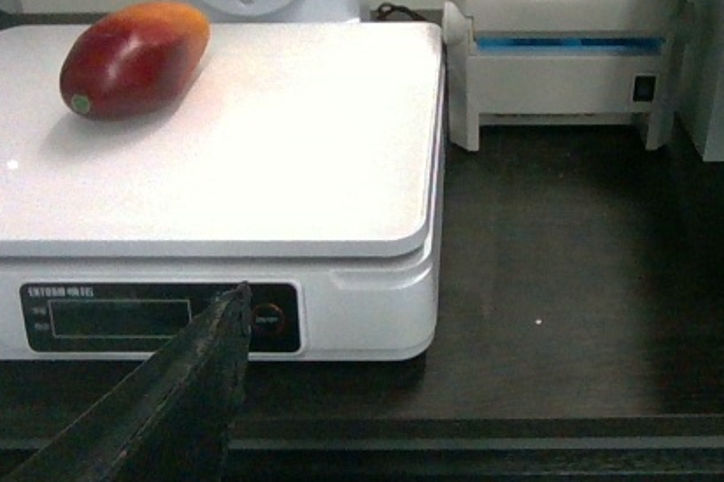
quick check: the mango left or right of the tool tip Left.
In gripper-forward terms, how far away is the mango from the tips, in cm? About 28.4 cm.
